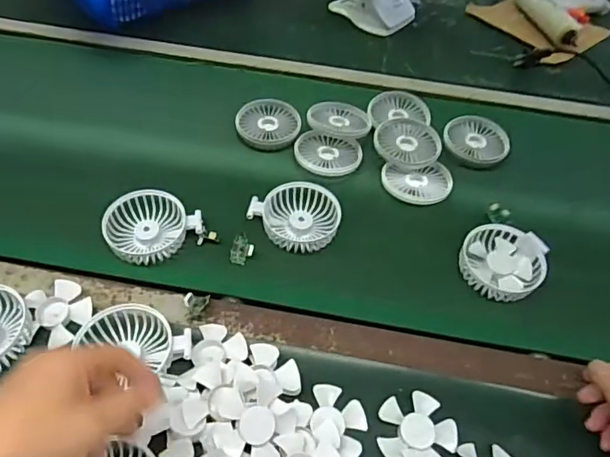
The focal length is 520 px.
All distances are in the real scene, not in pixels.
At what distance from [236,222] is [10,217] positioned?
0.26 meters

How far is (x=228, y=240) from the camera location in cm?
59.0

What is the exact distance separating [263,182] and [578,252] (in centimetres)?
62.5

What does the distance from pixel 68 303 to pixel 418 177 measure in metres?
0.45

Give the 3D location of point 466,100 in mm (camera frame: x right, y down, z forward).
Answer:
(253, -201, 821)

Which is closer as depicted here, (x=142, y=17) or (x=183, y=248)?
(x=183, y=248)

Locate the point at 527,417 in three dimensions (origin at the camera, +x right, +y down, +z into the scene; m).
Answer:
(0.208, 0.177, 0.486)

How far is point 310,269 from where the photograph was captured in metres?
0.59

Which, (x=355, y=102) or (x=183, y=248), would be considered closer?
(x=183, y=248)

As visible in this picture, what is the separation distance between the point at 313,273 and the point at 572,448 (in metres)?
0.30

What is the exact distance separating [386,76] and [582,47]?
366 millimetres

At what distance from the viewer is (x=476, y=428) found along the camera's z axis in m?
0.48

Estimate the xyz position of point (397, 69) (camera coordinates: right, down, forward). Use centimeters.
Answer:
(14.8, -25.4, 83.4)

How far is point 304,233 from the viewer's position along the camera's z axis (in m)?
0.60

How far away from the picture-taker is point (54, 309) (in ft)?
1.68

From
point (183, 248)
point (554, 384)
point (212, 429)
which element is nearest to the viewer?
point (212, 429)

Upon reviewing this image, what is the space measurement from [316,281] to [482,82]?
1.608ft

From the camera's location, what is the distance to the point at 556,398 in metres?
0.49

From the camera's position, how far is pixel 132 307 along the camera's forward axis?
0.51 m

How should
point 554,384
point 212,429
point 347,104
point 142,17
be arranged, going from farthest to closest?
point 142,17
point 347,104
point 554,384
point 212,429

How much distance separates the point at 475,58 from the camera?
887 millimetres

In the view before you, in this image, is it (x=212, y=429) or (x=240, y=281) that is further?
(x=240, y=281)

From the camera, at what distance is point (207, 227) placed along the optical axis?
0.59 meters
